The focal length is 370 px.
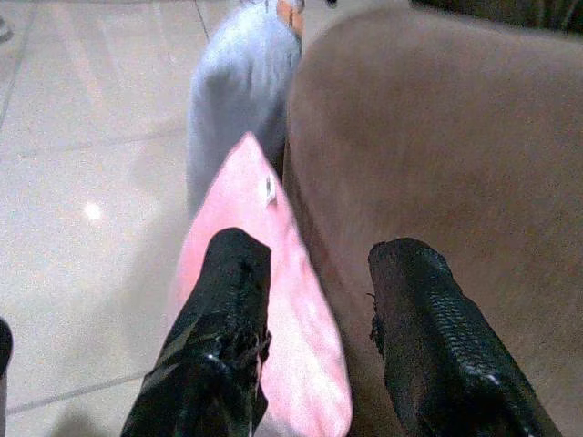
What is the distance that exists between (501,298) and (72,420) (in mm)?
599

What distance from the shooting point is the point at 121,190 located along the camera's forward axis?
794mm

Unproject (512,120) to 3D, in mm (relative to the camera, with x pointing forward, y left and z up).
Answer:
(286, -171, 75)

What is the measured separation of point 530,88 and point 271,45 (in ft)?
0.915

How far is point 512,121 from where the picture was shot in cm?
28.5

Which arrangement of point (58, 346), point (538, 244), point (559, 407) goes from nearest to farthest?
point (559, 407), point (538, 244), point (58, 346)

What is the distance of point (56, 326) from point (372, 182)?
60.6 centimetres

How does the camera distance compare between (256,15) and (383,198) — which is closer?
(383,198)

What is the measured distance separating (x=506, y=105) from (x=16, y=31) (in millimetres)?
1473

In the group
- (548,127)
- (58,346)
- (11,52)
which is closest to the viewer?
(548,127)

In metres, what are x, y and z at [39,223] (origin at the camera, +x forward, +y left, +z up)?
(0.741, 0.511, -0.013)

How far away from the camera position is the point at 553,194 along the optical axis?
0.239m

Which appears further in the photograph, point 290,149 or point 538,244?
point 290,149

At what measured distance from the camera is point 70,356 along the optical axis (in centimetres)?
58.5

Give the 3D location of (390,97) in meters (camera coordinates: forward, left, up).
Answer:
(0.315, -0.084, 0.102)

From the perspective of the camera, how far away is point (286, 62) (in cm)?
46.1

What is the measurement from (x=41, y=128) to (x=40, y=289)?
0.467 metres

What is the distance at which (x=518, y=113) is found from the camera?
292 millimetres

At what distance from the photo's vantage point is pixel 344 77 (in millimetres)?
347

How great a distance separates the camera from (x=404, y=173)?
0.867 ft

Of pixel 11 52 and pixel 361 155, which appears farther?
pixel 11 52

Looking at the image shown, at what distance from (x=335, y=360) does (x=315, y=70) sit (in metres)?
0.274

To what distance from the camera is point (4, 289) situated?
65.3cm
